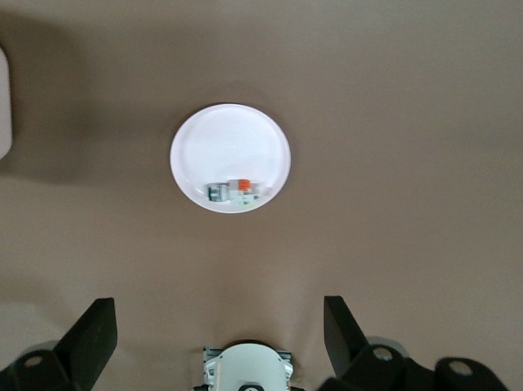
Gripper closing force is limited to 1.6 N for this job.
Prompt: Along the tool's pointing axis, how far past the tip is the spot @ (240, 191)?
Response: 0.387 metres.

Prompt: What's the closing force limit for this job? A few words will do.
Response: 1.6 N

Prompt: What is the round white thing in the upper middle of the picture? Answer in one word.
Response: Plate

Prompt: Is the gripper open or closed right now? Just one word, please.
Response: Open

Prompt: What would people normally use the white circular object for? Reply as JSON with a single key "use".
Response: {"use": "serving or holding food"}

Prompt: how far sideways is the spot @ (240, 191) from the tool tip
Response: 0.011 metres to the right.

